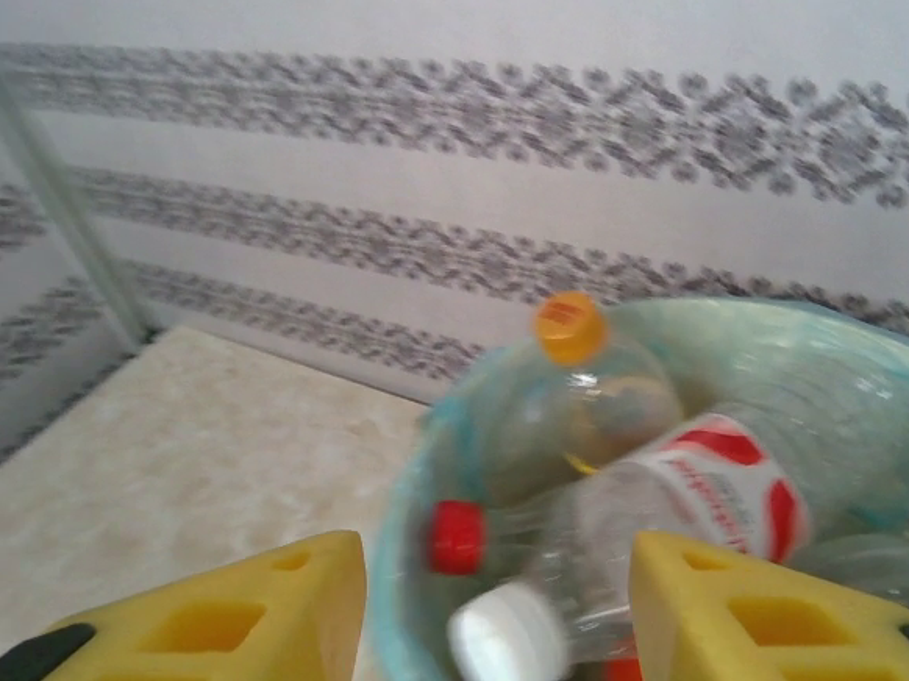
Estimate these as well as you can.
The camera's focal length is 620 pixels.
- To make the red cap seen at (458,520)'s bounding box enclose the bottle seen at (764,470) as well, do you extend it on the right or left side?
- right
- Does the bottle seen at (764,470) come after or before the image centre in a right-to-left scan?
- before
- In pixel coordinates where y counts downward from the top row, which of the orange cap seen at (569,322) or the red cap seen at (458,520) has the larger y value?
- the red cap
